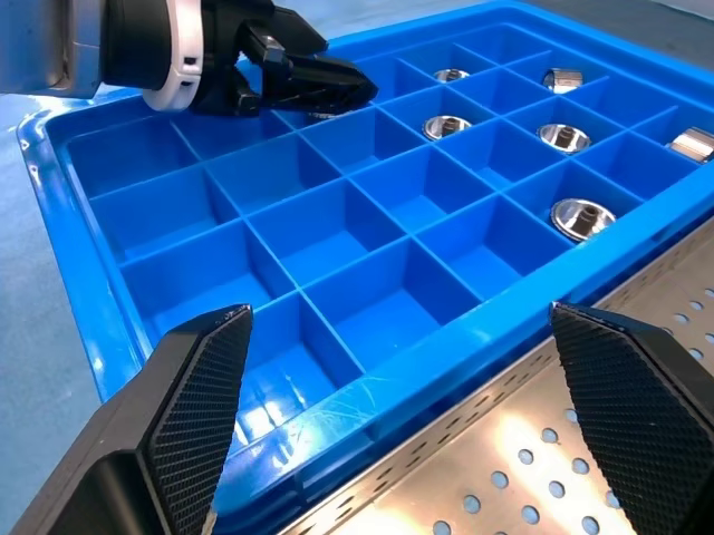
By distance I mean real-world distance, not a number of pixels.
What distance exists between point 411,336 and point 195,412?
14.9 centimetres

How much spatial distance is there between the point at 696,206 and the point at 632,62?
147 millimetres

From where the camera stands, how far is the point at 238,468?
11.1cm

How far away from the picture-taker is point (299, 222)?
0.745 feet

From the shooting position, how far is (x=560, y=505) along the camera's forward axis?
0.165 metres

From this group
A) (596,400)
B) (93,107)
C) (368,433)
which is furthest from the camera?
(93,107)

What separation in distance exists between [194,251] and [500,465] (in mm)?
156

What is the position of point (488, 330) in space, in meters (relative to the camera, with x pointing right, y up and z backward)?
(0.044, -0.020, -0.143)

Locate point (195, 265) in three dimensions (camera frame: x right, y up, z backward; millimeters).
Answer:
(-72, 1, -203)

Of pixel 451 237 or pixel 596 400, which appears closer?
pixel 596 400

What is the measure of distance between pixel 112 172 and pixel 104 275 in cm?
11.6

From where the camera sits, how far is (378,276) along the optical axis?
206mm

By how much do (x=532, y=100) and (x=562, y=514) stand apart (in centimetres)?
24.5

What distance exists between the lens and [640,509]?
7.2cm

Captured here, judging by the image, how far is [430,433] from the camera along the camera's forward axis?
14.4cm

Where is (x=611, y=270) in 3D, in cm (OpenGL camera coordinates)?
(9.9, -0.1, -16.8)

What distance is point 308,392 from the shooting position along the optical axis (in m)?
0.189

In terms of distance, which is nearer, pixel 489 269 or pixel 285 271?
pixel 285 271

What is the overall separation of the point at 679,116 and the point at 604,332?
258 millimetres

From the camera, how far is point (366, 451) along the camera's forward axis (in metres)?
0.133

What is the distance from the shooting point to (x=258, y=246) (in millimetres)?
201

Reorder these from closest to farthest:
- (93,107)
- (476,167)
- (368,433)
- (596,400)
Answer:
(596,400)
(368,433)
(93,107)
(476,167)

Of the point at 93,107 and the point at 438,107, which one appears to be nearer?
the point at 93,107
